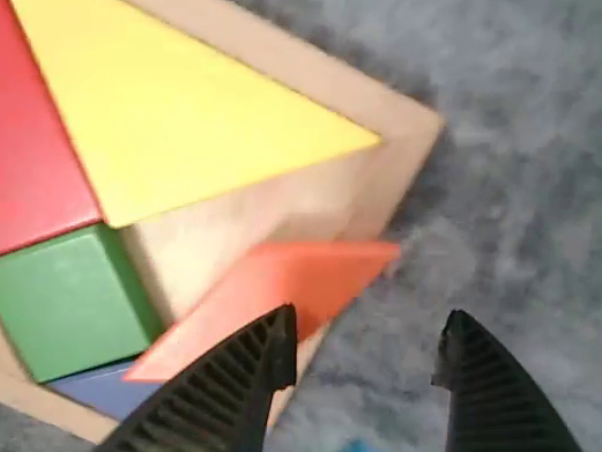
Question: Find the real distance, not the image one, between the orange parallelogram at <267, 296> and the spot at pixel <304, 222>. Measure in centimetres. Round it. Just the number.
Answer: 2

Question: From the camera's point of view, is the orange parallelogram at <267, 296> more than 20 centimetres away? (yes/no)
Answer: No.

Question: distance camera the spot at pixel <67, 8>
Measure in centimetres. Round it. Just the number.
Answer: 12

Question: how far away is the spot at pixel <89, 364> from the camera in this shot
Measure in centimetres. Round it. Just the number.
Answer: 14

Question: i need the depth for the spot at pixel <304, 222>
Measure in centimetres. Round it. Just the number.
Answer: 13

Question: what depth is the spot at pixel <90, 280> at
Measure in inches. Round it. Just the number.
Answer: 5

